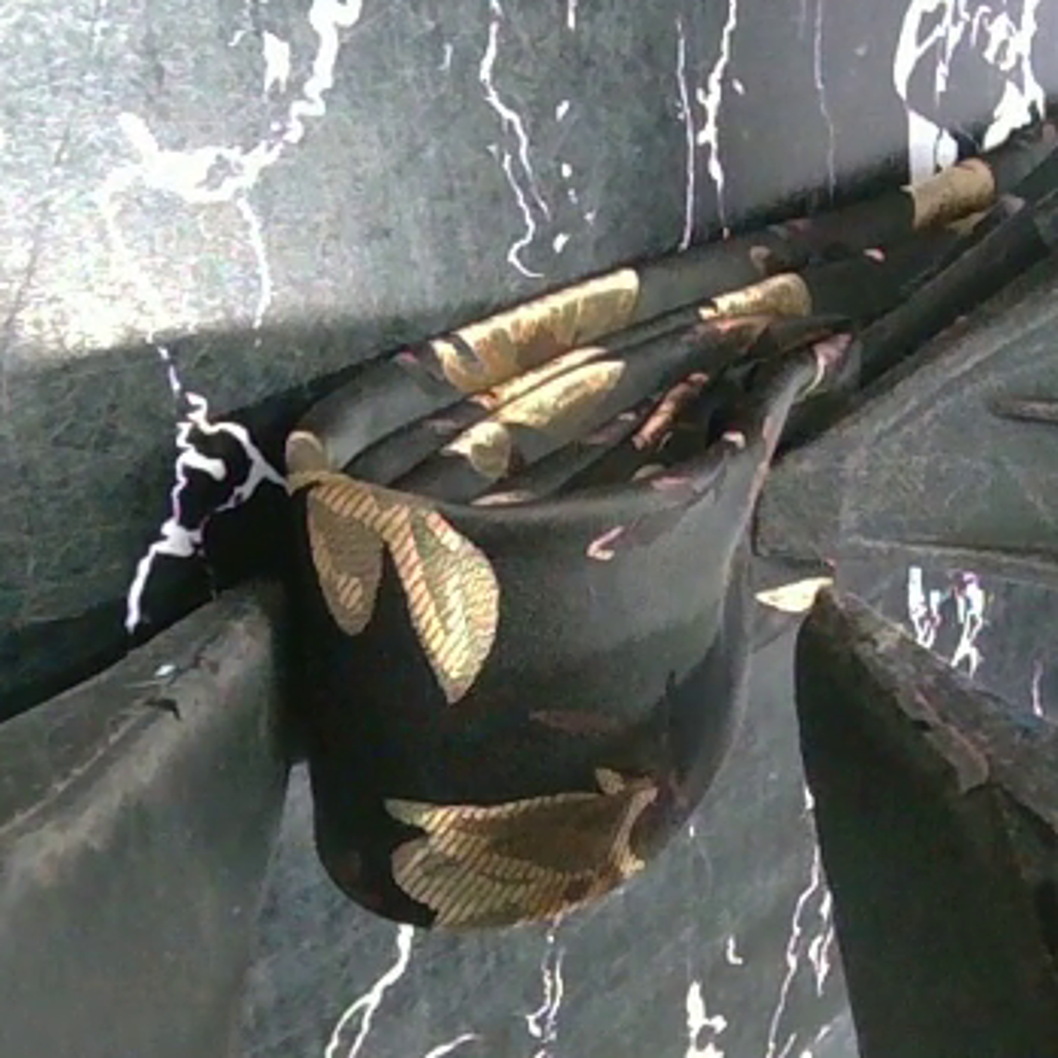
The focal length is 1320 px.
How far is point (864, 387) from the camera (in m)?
0.165
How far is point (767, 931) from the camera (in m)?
0.256
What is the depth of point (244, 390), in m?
0.142
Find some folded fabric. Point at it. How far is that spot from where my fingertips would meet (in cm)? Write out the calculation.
Where the fingertips would meet: at (538, 610), depth ≈ 14.9 cm
Folded fabric: at (509, 624), depth ≈ 12.3 cm
Ahead = object depth - fingertip depth = 12.3 - 14.9 = -2.6 cm
Right of the fingertips ≈ -0.2 cm
Down from the fingertips ≈ -0.2 cm
Distance = √(ahead² + right² + down²) = √((-2.6)² + (-0.2)² + (-0.2)²) = 2.6 cm
